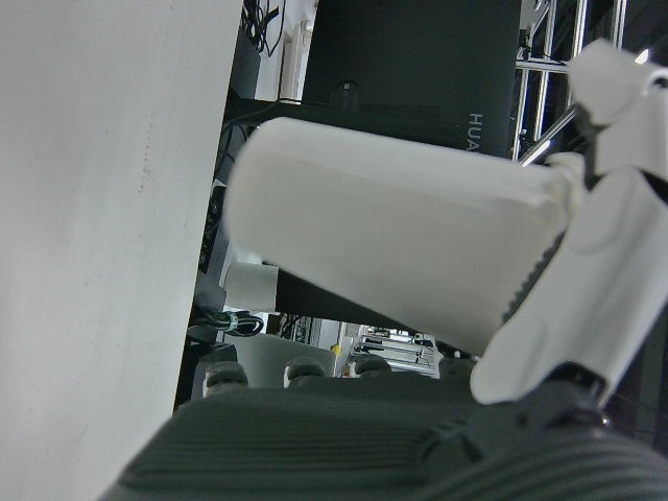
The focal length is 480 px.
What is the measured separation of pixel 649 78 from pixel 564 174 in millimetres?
22

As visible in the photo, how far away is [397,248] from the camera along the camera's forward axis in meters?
0.110

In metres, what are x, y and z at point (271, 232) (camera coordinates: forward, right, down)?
(0.125, -0.016, -0.006)

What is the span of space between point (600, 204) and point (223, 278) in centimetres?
75.0

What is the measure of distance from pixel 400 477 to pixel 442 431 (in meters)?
0.011

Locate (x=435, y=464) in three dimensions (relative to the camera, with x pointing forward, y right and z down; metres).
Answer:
(0.077, 0.016, 0.034)

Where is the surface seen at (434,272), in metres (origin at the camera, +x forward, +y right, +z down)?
(0.108, 0.022, 0.004)

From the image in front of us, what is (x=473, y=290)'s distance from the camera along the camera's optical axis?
0.348 feet

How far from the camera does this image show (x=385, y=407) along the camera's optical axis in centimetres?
8.9

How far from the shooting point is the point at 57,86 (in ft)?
0.870

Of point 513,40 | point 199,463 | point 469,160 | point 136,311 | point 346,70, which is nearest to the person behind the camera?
point 199,463

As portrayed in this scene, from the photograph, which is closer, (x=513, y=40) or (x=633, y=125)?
(x=633, y=125)

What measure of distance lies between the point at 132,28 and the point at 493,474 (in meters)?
0.352

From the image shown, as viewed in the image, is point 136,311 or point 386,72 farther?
point 386,72

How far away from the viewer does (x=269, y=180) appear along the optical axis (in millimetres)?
121

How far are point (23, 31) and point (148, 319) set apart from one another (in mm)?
234

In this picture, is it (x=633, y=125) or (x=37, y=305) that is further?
(x=37, y=305)

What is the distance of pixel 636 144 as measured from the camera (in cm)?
8.3

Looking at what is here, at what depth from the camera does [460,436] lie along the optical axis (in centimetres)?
7.9

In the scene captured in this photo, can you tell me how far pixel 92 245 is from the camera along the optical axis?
316 mm

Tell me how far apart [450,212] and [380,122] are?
0.573 meters

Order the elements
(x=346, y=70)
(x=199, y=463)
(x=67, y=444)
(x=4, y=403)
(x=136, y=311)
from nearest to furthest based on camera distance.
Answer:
(x=199, y=463) < (x=4, y=403) < (x=67, y=444) < (x=136, y=311) < (x=346, y=70)

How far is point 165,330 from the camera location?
436 mm
